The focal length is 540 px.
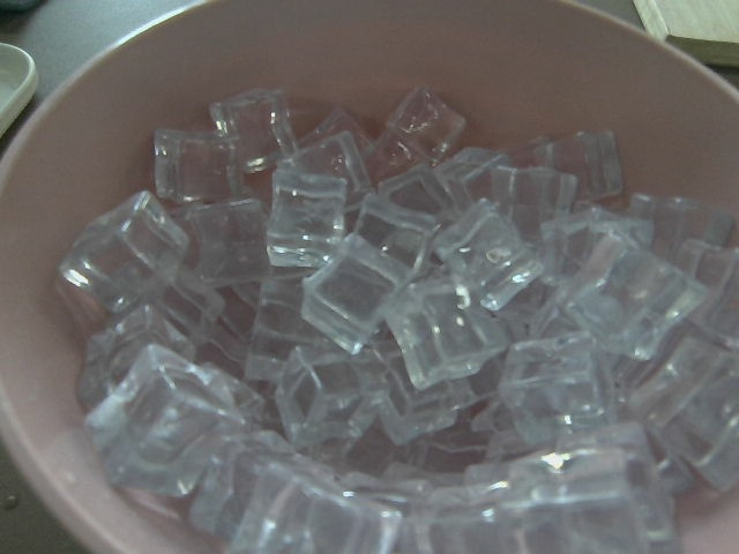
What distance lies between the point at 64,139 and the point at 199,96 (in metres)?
0.053

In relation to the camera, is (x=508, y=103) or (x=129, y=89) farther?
(x=508, y=103)

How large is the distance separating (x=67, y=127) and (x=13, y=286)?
49 millimetres

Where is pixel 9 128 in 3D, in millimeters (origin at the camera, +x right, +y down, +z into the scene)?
(-188, -79, 278)

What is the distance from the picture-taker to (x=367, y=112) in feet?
0.699

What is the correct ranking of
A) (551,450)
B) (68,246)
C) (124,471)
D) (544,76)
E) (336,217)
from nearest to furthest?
(124,471), (551,450), (68,246), (336,217), (544,76)

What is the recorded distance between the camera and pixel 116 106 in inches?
6.41

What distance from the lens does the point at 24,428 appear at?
9.8 cm

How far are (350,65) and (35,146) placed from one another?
0.114m

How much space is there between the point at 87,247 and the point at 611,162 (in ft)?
0.563

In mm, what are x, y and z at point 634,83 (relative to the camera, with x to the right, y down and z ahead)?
(92, -69, 187)

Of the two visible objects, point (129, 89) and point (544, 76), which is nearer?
point (129, 89)

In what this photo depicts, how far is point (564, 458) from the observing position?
0.103m

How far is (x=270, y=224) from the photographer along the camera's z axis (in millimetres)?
175

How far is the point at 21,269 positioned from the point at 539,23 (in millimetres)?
178

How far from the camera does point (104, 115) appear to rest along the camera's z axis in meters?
0.159

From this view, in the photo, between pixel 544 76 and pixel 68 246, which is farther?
pixel 544 76

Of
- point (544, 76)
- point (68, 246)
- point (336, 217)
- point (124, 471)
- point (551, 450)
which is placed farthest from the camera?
point (544, 76)

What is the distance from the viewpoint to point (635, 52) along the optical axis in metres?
0.183

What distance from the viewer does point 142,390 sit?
0.107 m

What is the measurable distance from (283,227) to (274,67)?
2.65 inches

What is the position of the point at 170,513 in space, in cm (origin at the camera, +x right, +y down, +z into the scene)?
(-3.7, 4.3, 10.0)

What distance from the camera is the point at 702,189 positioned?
0.587ft
